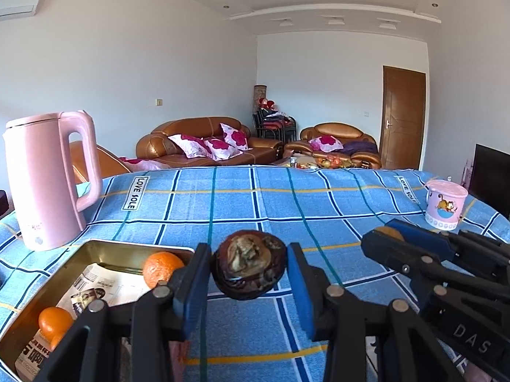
the dark brown wrinkled fruit located at (249, 261) span across (m) ... 0.04
deeper object, the metal tin located at (112, 254) vs the dark brown wrinkled fruit located at (249, 261) ... metal tin
